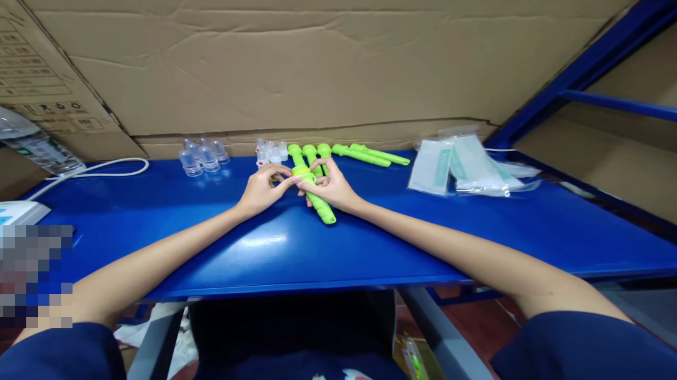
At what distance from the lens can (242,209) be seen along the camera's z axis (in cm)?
27.7

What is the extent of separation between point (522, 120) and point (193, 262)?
2.627 ft

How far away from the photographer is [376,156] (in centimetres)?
51.5

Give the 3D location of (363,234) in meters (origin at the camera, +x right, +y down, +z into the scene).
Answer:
(0.035, 0.092, 0.340)

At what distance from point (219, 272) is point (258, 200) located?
0.466 ft

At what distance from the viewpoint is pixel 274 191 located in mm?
309

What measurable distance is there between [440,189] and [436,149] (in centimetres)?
16.3

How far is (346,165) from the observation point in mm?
510

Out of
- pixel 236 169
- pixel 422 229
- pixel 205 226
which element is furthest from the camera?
pixel 236 169

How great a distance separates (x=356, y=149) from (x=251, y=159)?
0.874 ft

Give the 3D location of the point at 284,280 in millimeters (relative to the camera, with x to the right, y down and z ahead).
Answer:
(-71, 158, 252)

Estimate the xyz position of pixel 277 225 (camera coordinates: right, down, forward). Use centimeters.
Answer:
(-10.1, 7.9, 31.7)

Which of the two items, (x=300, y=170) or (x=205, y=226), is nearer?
(x=205, y=226)

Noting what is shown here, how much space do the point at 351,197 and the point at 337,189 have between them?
2.8 centimetres

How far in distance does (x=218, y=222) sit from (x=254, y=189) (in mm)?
85

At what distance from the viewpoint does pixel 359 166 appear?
0.512 meters

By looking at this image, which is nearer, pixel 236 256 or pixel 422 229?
pixel 236 256

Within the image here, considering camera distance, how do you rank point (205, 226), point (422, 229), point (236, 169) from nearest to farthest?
1. point (205, 226)
2. point (422, 229)
3. point (236, 169)

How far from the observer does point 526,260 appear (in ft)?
0.966

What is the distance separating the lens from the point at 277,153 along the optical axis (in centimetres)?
43.2

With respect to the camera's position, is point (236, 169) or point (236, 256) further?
point (236, 169)

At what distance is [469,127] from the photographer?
2.004 feet

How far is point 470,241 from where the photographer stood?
30.9cm
